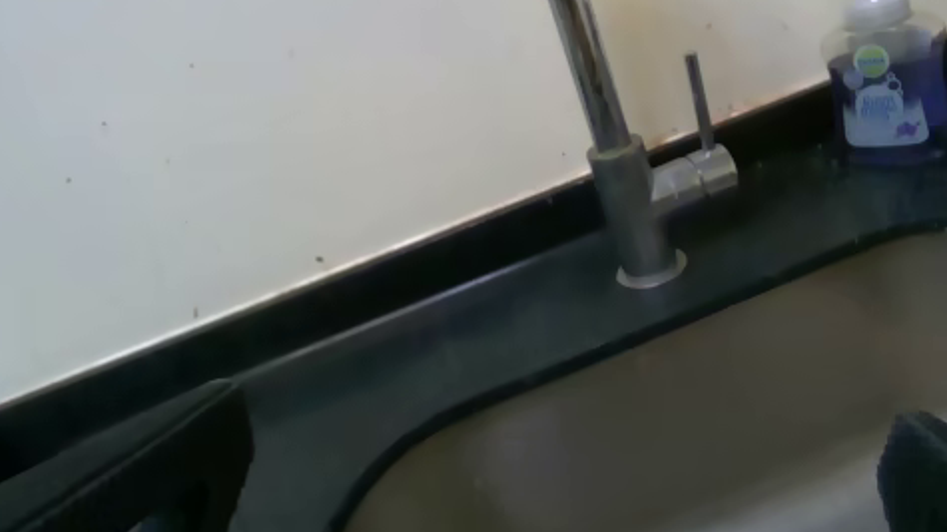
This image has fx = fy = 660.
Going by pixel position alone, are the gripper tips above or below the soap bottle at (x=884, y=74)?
Below

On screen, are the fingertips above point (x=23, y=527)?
Yes

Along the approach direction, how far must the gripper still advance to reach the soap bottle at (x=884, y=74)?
38.4 centimetres

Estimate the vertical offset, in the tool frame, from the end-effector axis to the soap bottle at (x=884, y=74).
6.2 centimetres down

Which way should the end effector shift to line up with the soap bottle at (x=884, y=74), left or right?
Right

